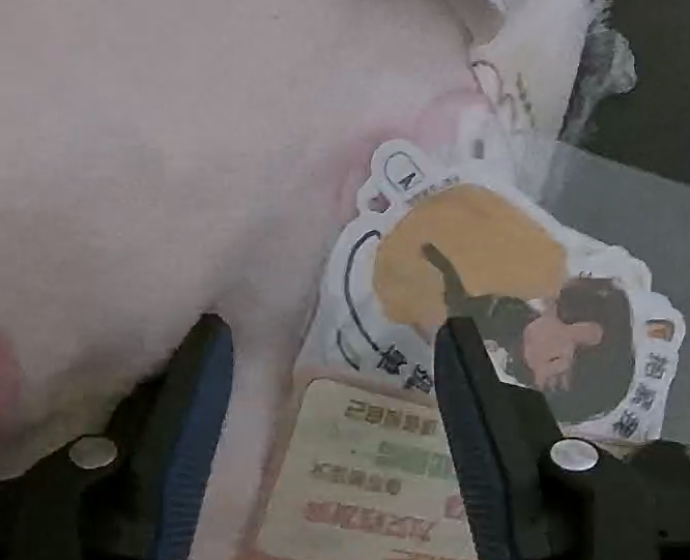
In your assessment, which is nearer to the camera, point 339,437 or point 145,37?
point 145,37

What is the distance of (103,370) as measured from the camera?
9.1 cm

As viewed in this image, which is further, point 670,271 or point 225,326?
point 670,271

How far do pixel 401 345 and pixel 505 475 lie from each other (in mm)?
55

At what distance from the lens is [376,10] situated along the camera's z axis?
0.13m

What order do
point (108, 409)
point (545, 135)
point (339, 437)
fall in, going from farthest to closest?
point (545, 135), point (339, 437), point (108, 409)

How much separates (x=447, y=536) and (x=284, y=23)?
0.11m

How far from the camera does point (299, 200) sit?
118mm

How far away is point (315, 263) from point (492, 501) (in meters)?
0.06

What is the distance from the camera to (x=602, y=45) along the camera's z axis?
245 mm

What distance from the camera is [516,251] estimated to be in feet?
0.48

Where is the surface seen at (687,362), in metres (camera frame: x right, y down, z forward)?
(0.087, 0.024, 0.146)

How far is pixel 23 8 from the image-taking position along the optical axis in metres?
0.07

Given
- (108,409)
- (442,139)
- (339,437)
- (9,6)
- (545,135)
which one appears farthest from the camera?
(545,135)

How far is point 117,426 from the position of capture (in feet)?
0.29

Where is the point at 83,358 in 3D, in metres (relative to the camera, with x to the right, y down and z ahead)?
(-0.038, 0.013, 0.088)

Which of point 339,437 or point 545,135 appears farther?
point 545,135

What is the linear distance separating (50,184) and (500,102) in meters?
0.13

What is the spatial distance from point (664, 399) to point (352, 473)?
79 millimetres

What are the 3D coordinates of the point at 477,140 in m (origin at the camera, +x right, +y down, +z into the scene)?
(0.035, -0.036, 0.161)

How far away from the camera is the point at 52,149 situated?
3.15 inches

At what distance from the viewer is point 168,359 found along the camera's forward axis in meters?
0.10

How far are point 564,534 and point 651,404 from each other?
0.274 ft
